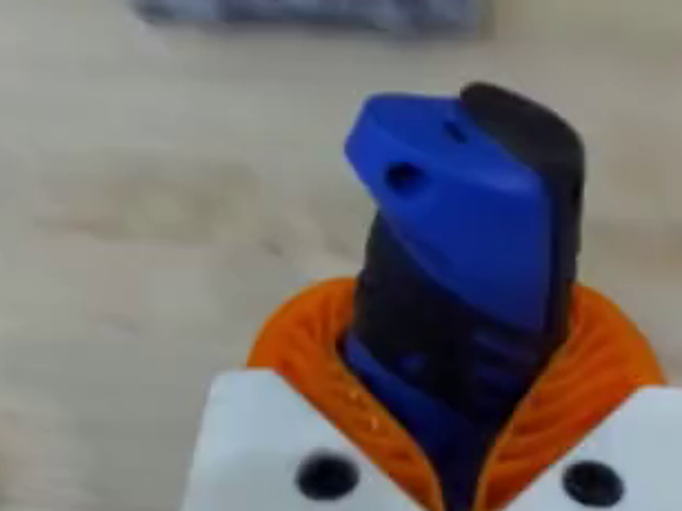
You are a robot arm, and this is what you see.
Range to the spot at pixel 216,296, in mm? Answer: 451
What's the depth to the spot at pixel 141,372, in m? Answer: 0.441
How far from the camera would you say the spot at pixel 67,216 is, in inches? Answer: 18.7
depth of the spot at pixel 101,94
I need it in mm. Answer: 499
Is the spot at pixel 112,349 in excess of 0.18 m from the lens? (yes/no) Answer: yes
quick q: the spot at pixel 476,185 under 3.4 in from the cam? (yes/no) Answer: no
